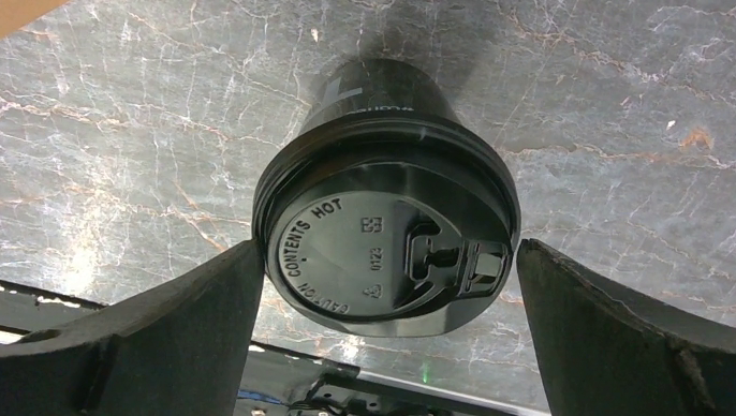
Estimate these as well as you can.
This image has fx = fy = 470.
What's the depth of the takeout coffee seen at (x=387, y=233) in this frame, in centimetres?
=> about 13.1 centimetres
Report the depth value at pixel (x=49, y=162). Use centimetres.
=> about 24.5 centimetres
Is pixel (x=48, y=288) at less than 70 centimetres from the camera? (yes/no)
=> yes
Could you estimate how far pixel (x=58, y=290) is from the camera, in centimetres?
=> about 30.5 centimetres
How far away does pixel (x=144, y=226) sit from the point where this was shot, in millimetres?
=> about 274 millimetres
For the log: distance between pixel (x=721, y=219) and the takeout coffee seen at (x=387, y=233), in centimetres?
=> about 26.5 centimetres
